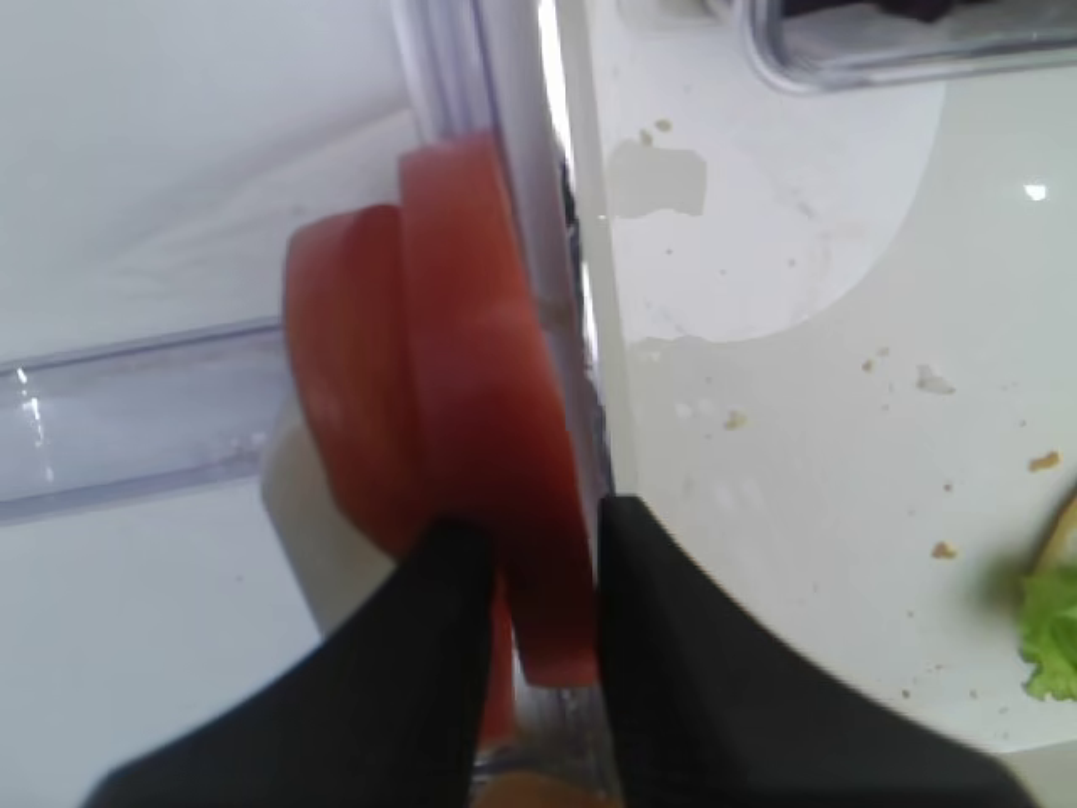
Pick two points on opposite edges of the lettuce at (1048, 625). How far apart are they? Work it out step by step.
True size ~ 2.9 cm
Edge pixels: (1048, 569), (1048, 696)
Size in the image = 696 - 569 = 127 px
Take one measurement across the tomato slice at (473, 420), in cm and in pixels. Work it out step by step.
True size ~ 1.7 cm
Edge pixels: (423, 430), (562, 404)
Size in the image = sqrt((562 - 423)**2 + (430 - 404)**2) = 141 px
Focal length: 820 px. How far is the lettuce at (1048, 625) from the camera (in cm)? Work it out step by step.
Distance = focal length * true size / size in the image = 820 * 2.9 / 127 = 18.7 cm
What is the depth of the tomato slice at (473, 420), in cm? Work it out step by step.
Distance = focal length * true size / size in the image = 820 * 1.7 / 141 = 9.9 cm
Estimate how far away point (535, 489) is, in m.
0.102
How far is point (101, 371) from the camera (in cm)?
16.6
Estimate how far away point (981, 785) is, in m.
0.053
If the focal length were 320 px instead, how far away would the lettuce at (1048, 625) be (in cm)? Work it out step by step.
Distance = focal length * true size / size in the image = 320 * 2.9 / 127 = 7.3 cm
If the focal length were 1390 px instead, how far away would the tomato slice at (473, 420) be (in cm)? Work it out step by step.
Distance = focal length * true size / size in the image = 1390 * 1.7 / 141 = 16.8 cm
